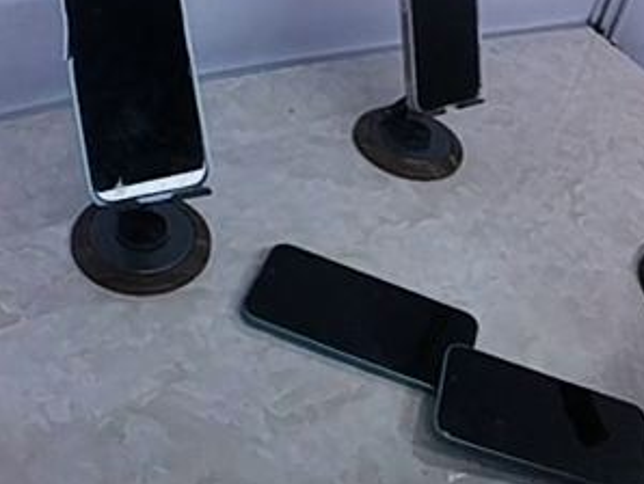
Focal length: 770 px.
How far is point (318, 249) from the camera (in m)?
0.530
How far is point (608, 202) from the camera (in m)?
0.649
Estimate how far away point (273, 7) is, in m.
0.677
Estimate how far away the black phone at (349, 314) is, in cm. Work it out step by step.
Actual size ≈ 12.9 cm
Opposite edges: (255, 278), (444, 351)
Size in the image = √((444 - 255)² + (351 - 278)²) = 203 px
Depth = focal length · actual size / size in the image = 770 · 12.9 / 203 = 48.9 cm
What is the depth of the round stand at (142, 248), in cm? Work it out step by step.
Actual size ≈ 9.2 cm
Opposite edges: (72, 254), (210, 243)
Size in the image = √((210 - 72)² + (254 - 243)²) = 138 px
Depth = focal length · actual size / size in the image = 770 · 9.2 / 138 = 51.3 cm
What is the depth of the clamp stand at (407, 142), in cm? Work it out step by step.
Actual size ≈ 9.3 cm
Opposite edges: (362, 116), (455, 171)
Size in the image = √((455 - 362)² + (171 - 116)²) = 108 px
Depth = focal length · actual size / size in the image = 770 · 9.3 / 108 = 66.3 cm
